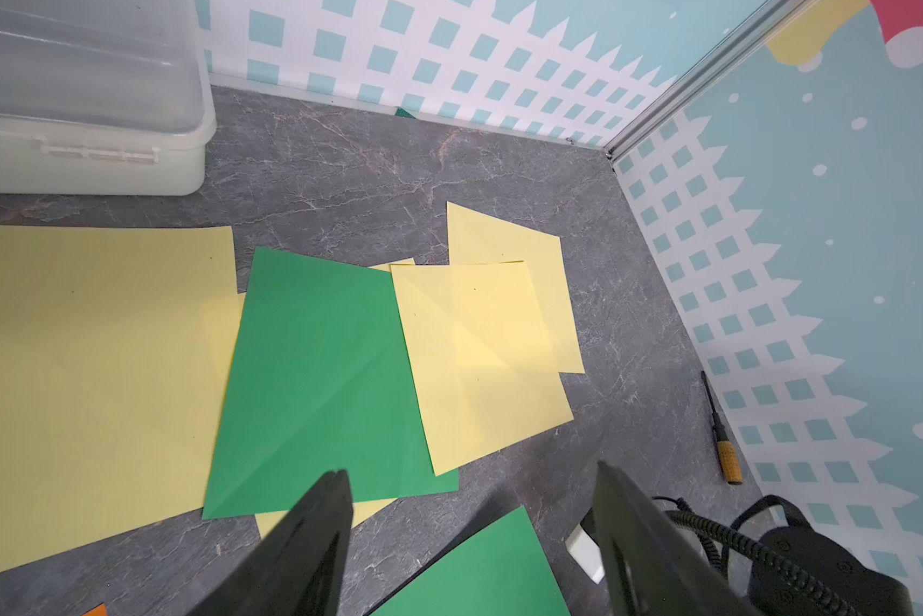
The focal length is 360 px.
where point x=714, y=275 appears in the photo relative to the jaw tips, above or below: above
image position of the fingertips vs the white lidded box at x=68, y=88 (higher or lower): lower
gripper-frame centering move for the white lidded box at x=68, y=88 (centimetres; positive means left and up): (+20.9, +9.1)
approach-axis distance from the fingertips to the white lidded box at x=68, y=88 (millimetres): 151
